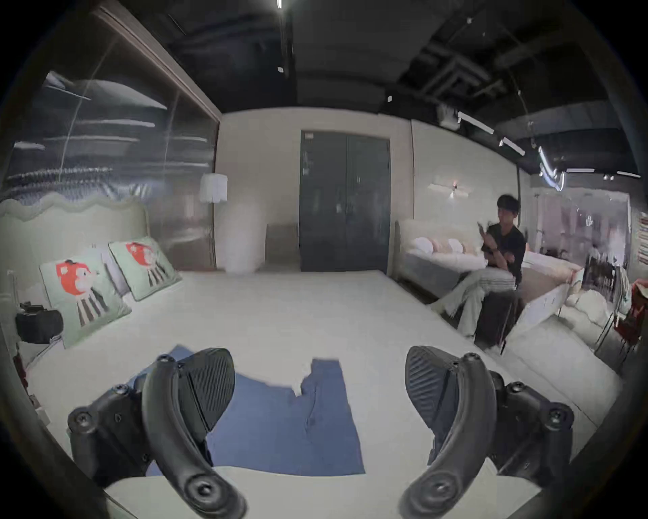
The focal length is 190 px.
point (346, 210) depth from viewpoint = 288.2 cm
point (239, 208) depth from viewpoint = 266.7 cm
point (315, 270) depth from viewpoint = 300.7 cm
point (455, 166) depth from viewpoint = 287.1 cm
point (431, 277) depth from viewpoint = 206.7 cm
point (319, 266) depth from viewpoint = 300.6 cm
